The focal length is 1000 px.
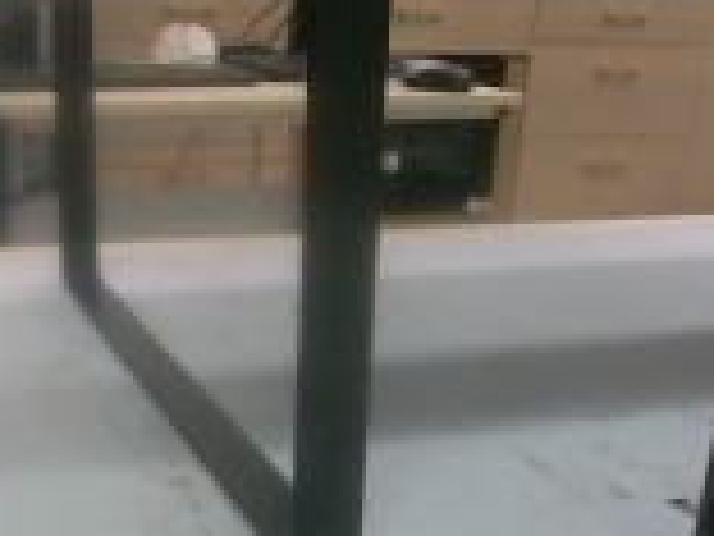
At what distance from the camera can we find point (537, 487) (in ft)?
0.81

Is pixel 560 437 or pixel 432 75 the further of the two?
pixel 432 75

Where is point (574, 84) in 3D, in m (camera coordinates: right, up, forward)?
(0.557, 0.491, 2.889)

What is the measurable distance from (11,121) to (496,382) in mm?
1012

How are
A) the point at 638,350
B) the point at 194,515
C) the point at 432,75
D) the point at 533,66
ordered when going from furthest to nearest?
the point at 533,66, the point at 432,75, the point at 638,350, the point at 194,515

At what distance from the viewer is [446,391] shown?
0.982 feet

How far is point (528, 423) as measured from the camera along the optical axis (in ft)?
0.93

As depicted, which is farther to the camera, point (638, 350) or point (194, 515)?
point (638, 350)

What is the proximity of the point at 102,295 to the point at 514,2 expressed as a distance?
8.519ft

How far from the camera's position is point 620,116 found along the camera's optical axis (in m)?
2.96

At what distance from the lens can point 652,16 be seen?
2.91 m

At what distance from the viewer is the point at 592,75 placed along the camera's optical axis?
2.90 metres

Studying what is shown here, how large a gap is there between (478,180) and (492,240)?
7.934 ft

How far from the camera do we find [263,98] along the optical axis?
129.1cm

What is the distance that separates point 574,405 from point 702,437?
32 mm

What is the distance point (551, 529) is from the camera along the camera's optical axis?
0.23m

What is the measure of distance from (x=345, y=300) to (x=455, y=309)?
200 mm

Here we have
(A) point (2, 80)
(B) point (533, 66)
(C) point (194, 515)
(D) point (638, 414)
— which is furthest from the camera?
(B) point (533, 66)

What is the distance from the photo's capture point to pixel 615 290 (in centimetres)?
42.1

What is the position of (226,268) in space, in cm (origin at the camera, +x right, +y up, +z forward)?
(-5.4, 0.0, 40.9)

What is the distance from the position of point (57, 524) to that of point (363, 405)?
0.07 metres

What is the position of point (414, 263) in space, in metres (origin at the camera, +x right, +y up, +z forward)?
(0.022, 0.002, 0.438)
